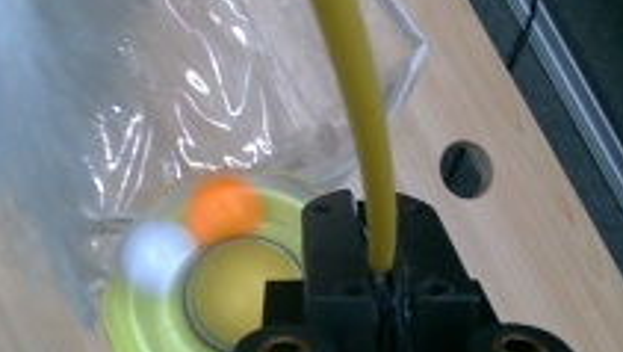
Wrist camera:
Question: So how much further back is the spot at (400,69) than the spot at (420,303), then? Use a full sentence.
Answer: The camera's distance to the spot at (400,69) is greater than its distance to the spot at (420,303) by 455 mm.

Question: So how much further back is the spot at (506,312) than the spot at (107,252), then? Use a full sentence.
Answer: The camera's distance to the spot at (506,312) is greater than its distance to the spot at (107,252) by 81 mm.

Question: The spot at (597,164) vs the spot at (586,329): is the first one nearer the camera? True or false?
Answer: false

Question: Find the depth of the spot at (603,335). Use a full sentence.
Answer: The camera is separated from the spot at (603,335) by 542 mm.

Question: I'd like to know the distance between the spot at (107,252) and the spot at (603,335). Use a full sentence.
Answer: The real-world distance between the spot at (107,252) and the spot at (603,335) is approximately 411 mm.

